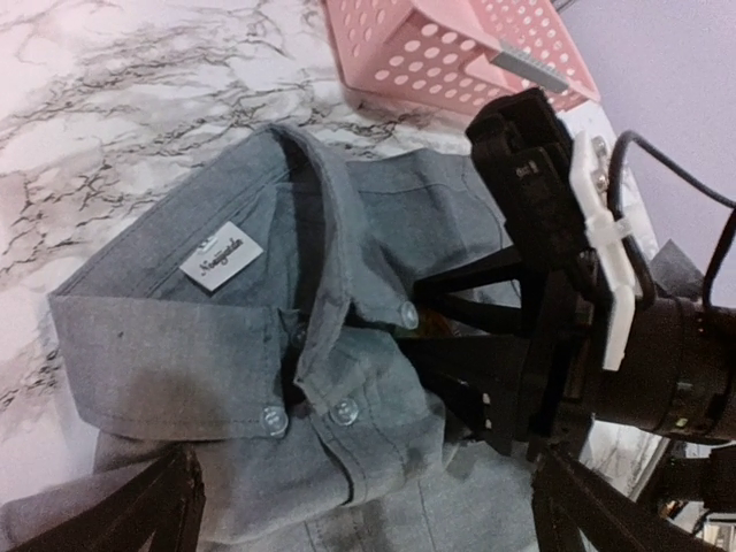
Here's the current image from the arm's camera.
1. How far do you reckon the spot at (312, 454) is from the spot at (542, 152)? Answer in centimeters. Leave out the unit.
12.9
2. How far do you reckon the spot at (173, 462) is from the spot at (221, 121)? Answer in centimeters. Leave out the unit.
16.6
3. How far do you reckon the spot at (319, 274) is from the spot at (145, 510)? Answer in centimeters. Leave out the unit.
12.6
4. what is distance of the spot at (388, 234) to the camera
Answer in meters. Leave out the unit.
0.211
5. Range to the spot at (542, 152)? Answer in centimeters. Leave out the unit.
9.1
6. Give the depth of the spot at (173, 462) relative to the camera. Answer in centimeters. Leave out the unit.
8.0
